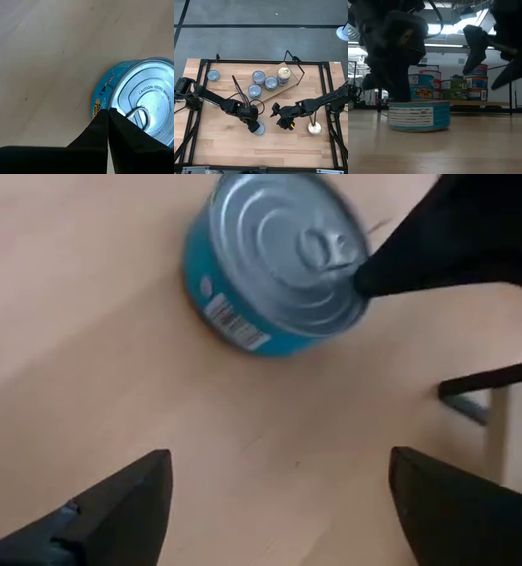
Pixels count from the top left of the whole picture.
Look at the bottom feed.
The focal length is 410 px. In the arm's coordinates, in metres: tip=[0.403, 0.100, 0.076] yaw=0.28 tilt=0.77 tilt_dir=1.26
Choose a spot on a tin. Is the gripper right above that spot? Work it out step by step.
Tin: pixel (274, 261)
Going straight down, the gripper lands at: (177, 486)
Gap right in the picture ≈ 0.024 m
Gap up in the picture ≈ 0.092 m
Picture right, in the arm's axes = (cos(yaw), sin(yaw)) = (cos(0.28), sin(0.28)) = (0.961, 0.276)
Picture up, in the arm's axes = (-sin(yaw), cos(yaw)) = (-0.276, 0.961)
Move = gap right * picture right + gap up * picture up = 0.024 * (0.961, 0.276) + 0.092 * (-0.276, 0.961) = (-0.002, 0.095) m
Target = tip + move = (0.403, 0.100) + (-0.002, 0.095) = (0.401, 0.195) m
Distance to move = sqrt((-0.002)^2 + 0.095^2) = 0.095 m
Lined up (within 0.02 m)? 0.095 >= 0.02, so no
